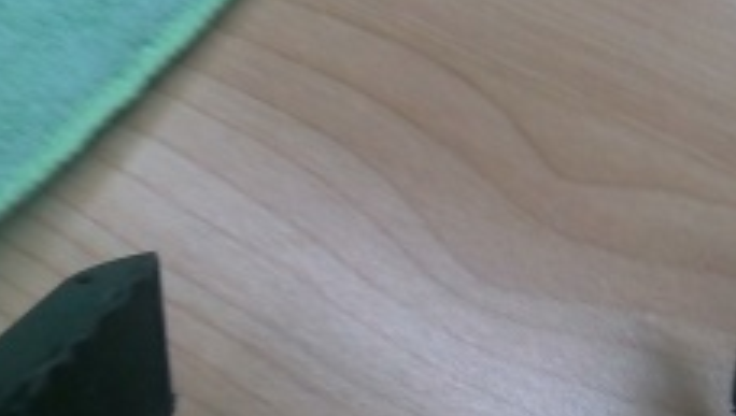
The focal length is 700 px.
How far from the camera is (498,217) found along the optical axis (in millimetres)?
123

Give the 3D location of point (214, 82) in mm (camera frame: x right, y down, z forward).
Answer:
(-29, -24, 138)

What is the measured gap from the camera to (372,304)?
116mm

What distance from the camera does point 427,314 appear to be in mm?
115

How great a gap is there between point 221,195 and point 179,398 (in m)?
0.036

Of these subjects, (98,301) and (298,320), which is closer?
(98,301)

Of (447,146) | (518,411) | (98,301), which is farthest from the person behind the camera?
(447,146)

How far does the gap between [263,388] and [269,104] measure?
2.14 inches

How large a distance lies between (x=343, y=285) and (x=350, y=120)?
0.108 ft

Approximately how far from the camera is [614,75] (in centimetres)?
13.6

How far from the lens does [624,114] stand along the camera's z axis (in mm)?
132

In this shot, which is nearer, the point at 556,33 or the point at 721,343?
the point at 721,343

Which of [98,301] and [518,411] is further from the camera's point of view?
[518,411]

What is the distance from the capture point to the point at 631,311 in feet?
0.373

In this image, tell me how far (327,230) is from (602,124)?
0.055 meters

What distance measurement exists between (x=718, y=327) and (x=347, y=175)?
6.8cm

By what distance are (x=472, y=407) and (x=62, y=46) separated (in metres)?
0.105

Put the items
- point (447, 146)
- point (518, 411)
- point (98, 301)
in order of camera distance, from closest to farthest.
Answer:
point (98, 301), point (518, 411), point (447, 146)

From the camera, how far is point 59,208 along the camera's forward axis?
0.415 feet

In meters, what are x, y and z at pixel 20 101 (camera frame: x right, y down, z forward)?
(-0.066, -0.020, 0.137)

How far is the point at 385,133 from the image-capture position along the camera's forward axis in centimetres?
13.1

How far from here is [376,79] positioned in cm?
13.7

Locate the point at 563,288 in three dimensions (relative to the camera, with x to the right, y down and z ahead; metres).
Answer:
(0.033, 0.014, 0.116)
